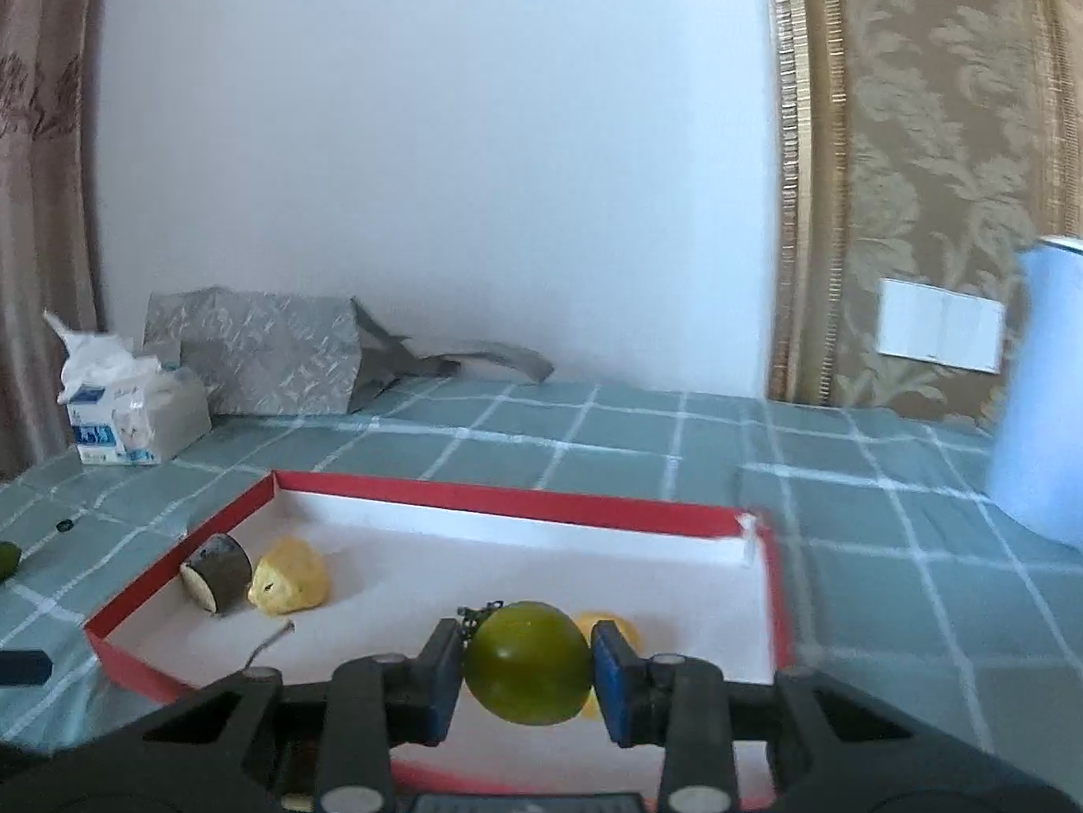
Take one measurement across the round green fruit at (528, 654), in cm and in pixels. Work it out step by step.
Real size ≈ 3.0 cm
Opposite edges: (528, 601), (528, 725)
Size in the image = 725 - 601 = 124 px
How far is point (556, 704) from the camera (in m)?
0.13
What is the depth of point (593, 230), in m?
0.72
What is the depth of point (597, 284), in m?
0.75
